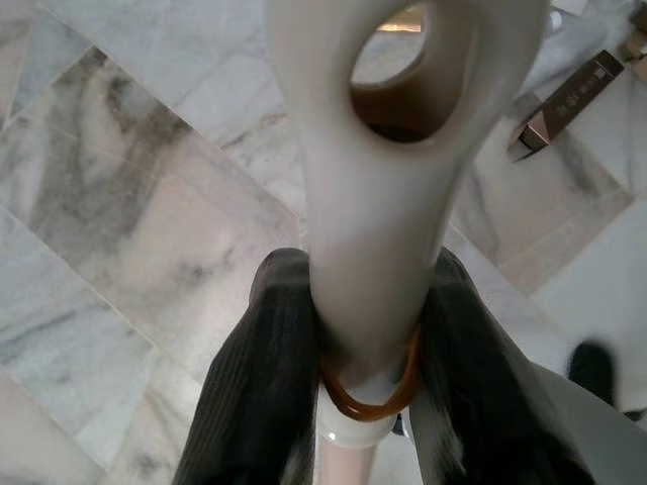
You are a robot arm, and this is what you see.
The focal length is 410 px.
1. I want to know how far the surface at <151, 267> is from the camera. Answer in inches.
28.1 in from the camera.
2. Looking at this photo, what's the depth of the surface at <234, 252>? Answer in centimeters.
70.1 cm or so.
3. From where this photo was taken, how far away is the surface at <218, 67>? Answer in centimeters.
Estimated at 71.1 cm.
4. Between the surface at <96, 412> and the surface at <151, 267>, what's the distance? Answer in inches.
~10.9 in
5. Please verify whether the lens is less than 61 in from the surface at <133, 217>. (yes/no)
yes
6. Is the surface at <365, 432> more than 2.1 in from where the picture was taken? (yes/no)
yes
